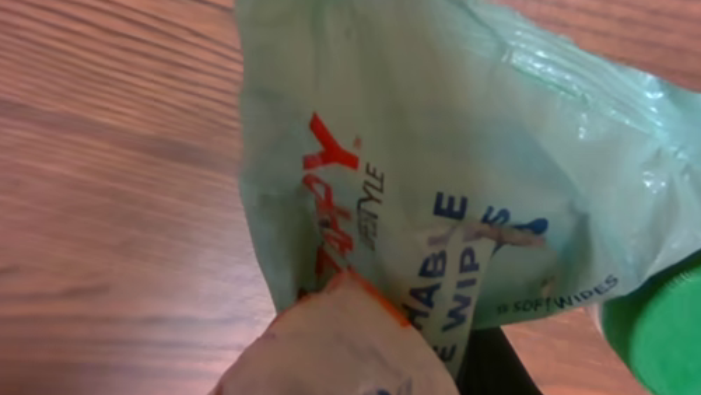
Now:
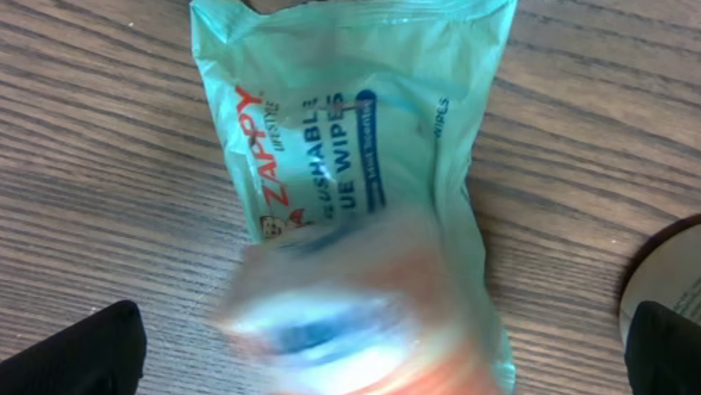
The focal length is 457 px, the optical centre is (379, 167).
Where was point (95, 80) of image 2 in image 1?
[210, 80]
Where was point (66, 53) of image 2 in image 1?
[193, 63]
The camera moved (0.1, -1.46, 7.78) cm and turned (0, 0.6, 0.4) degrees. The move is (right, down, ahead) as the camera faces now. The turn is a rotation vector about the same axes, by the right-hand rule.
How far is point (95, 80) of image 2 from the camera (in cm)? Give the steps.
In image 1: (210, 80)
Lens distortion: small
Corrected for the turn = (210, 80) rotated by (0, -0.6, -0.4) degrees = (204, 81)
Disparity in x = 204 - 95 = 109 px
Pixels from centre = 204 - 379 = -175 px
Depth = (focal length × move right - pixels from centre × move ahead) / disparity = (457 × 0.1 - (-175) × 7.78) / 109 = (45.7 - (-1361.5)) / 109 = 1407.2 / 109 = 12.9 cm
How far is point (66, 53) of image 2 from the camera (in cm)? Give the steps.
In image 1: (193, 63)
Lens distortion: small
Corrected for the turn = (193, 63) rotated by (0, -0.6, -0.4) degrees = (187, 64)
Disparity in x = 187 - 66 = 121 px
Pixels from centre = 187 - 379 = -192 px
Depth = (focal length × move right - pixels from centre × move ahead) / disparity = (457 × 0.1 - (-192) × 7.78) / 121 = (45.7 - (-1493.76)) / 121 = 1539.46 / 121 = 12.7 cm
